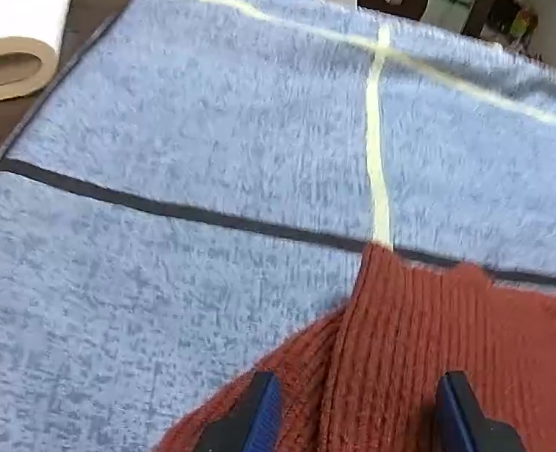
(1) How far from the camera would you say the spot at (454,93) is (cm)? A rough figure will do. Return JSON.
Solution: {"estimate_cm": 27}
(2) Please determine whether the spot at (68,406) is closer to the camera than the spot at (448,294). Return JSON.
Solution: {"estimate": true}
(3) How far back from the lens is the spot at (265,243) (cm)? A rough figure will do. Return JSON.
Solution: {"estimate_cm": 17}
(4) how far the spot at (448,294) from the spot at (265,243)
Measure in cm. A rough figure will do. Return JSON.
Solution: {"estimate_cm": 7}
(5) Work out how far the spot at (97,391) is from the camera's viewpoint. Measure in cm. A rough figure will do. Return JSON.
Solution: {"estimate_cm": 12}
